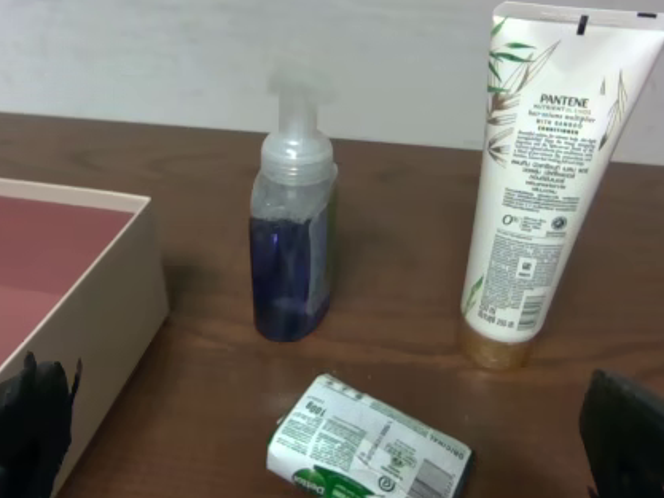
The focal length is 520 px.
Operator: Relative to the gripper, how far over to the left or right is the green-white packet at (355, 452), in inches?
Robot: 0.5 in right
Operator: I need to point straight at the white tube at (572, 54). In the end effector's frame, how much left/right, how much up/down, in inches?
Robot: 4.4 in right, 1.7 in up
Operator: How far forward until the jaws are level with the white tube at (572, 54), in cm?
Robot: Around 17.2 cm
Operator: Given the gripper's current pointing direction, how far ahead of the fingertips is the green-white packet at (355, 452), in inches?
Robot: Around 3.8 in
